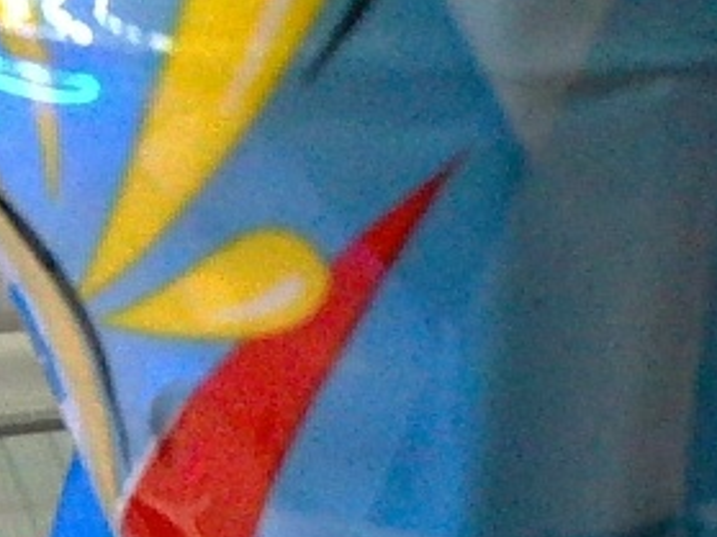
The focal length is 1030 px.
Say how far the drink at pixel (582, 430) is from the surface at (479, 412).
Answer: 0.6 centimeters
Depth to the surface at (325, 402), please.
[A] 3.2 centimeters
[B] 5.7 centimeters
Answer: B
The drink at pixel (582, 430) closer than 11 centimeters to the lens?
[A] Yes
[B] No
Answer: A
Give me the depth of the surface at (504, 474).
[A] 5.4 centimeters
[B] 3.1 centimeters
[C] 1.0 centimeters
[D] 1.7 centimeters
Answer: A
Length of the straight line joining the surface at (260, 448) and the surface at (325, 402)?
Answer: 0.5 centimeters
